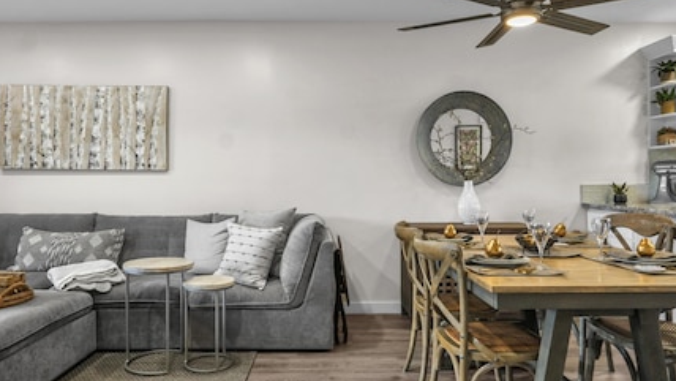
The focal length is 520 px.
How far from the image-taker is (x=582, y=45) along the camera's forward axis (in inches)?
182

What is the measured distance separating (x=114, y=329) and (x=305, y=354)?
126 centimetres

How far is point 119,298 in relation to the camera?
3326mm

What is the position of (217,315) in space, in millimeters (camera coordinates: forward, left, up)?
(3134, 743, -768)

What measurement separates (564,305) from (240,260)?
2.29m

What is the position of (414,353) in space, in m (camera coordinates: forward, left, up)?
(3.38, -0.50, -1.07)

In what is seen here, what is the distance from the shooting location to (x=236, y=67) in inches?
179

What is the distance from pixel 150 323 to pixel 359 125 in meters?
2.35

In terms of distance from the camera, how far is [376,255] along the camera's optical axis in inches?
178

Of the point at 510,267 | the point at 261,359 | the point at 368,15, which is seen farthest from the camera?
the point at 368,15

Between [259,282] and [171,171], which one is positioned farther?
[171,171]

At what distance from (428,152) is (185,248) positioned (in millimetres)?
2168

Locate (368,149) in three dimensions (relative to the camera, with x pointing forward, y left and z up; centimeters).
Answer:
(454, -26, 35)

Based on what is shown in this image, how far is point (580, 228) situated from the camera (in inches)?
180

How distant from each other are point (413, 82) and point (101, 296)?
3000 mm

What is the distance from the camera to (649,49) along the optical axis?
177 inches

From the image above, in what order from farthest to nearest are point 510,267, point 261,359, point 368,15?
point 368,15
point 261,359
point 510,267

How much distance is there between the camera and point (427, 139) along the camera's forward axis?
4.50m

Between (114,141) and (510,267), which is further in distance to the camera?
(114,141)

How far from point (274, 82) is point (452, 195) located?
1.83 meters

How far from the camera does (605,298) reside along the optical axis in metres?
1.74

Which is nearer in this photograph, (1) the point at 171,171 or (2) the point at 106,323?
(2) the point at 106,323

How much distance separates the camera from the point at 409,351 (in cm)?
299
